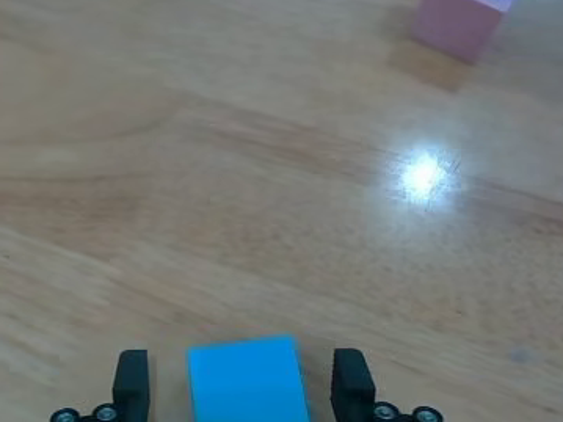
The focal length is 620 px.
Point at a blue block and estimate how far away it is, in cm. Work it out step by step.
Location: (250, 407)
Endpoints: (195, 406), (303, 392)
Apparent span = √((303 − 195)² + (406 − 392)²) = 109 px
Physical span ≈ 2.9 cm
Distance from the camera = focal length × physical span ÷ apparent span = 620 × 2.9 ÷ 109 = 16.5 cm
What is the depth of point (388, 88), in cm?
24.3
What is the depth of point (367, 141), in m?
0.233
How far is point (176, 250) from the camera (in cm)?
21.5
